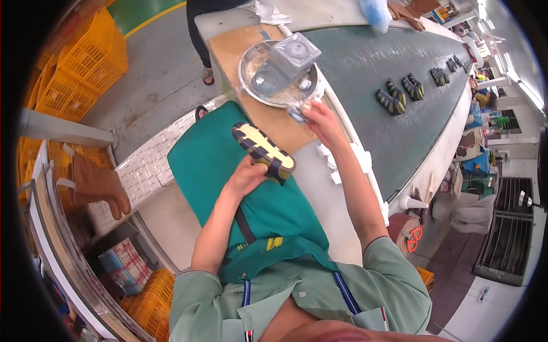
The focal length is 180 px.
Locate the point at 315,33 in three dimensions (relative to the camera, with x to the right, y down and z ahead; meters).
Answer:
(0.124, -0.567, 0.563)

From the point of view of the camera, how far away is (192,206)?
1.757ft

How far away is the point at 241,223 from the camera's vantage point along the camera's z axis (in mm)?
405

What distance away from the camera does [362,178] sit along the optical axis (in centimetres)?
38.3

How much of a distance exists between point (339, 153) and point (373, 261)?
252mm

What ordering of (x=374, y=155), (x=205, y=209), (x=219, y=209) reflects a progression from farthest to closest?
(x=374, y=155) > (x=205, y=209) > (x=219, y=209)

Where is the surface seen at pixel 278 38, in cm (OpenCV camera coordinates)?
(-2.5, -44.1, 47.2)

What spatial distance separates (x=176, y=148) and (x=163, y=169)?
34.3 centimetres

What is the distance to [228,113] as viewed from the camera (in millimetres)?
518

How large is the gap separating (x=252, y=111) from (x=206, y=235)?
34.4cm

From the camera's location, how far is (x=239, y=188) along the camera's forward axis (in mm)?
378

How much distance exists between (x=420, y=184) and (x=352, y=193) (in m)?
0.648

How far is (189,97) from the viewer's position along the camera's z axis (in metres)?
1.080

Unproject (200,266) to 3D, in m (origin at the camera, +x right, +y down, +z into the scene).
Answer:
(-0.191, 0.219, 0.313)

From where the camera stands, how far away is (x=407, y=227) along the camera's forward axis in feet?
1.816

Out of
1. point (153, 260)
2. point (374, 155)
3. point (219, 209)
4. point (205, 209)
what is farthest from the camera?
point (153, 260)

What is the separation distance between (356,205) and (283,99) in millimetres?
345

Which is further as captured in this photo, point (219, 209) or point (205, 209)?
point (205, 209)

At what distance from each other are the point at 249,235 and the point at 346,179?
0.879 feet

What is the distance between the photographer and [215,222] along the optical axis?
1.184 ft

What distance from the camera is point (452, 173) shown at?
4.293ft

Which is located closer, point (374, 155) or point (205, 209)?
point (205, 209)
